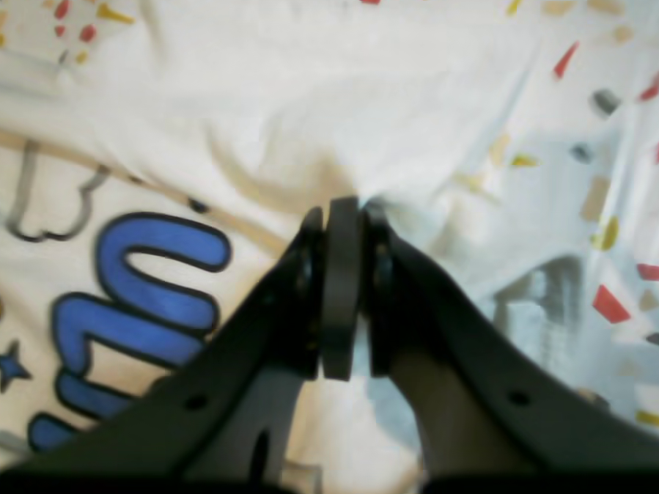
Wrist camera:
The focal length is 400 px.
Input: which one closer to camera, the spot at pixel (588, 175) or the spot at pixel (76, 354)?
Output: The spot at pixel (588, 175).
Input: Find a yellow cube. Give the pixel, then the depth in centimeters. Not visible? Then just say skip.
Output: skip
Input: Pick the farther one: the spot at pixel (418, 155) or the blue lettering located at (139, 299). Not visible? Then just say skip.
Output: The blue lettering located at (139, 299).
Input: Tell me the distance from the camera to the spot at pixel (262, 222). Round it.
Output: 17 centimeters.
